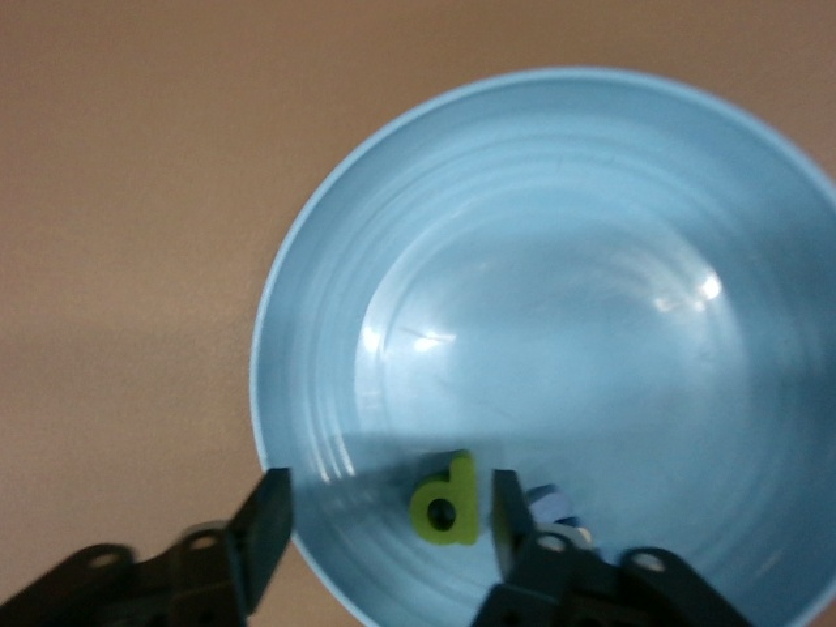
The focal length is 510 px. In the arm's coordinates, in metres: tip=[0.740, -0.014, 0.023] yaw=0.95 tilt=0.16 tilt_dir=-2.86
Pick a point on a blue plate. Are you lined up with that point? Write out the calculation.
Blue plate: pixel (564, 274)
Where the gripper would land: (401, 488)
Error right in the image ≈ 0.059 m
Error up in the image ≈ 0.077 m
Image right, in the arm's axes = (cos(yaw), sin(yaw)) = (cos(0.95), sin(0.95)) = (0.582, 0.813)
Image up, in the arm's axes = (-sin(yaw), cos(yaw)) = (-0.813, 0.582)
Move = error right × image right + error up × image up = 0.059 × (0.582, 0.813) + 0.077 × (-0.813, 0.582) = (-0.028, 0.093) m
Target = tip + move = (0.740, -0.014) + (-0.028, 0.093) = (0.712, 0.079) m
Length of the move = √((-0.028)² + 0.093²) = 0.097 m
Lined up (within 0.02 m)? 0.097 ≥ 0.02, so no
